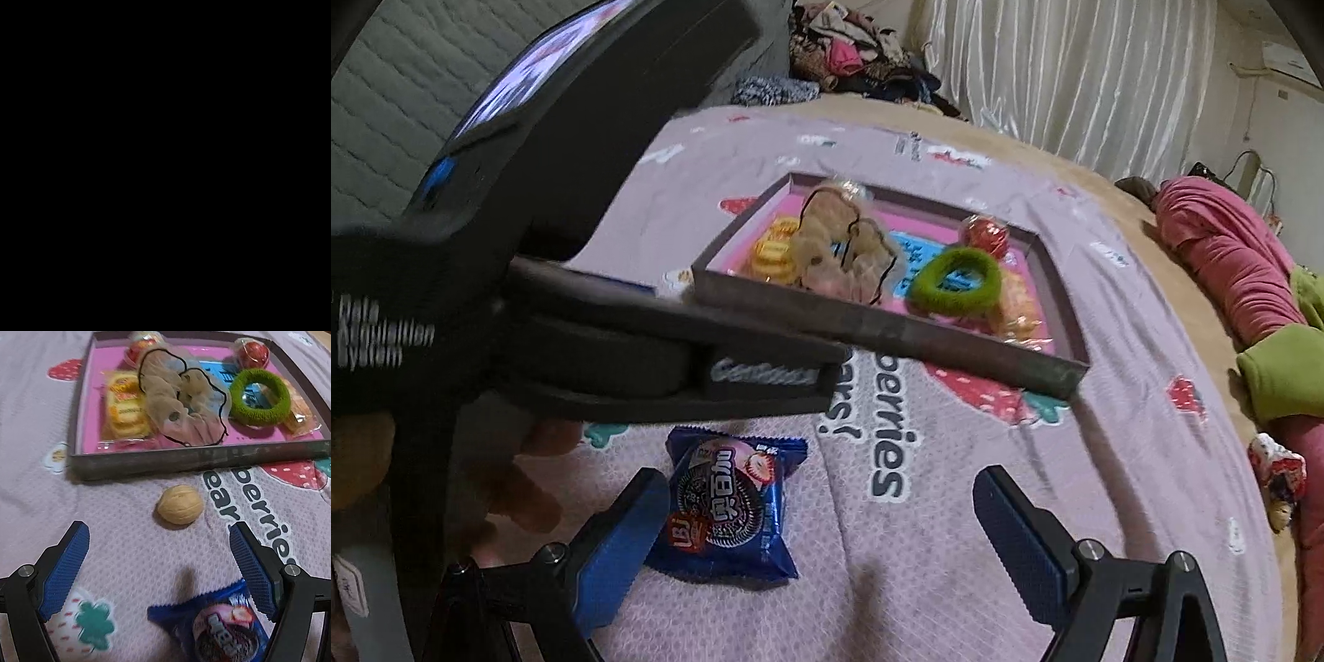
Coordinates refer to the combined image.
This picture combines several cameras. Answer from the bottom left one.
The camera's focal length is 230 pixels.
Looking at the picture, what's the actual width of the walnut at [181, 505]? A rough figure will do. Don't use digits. Three centimetres.
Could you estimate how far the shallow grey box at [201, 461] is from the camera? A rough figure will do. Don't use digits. Twenty centimetres.
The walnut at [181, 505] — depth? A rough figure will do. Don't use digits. Seventeen centimetres.
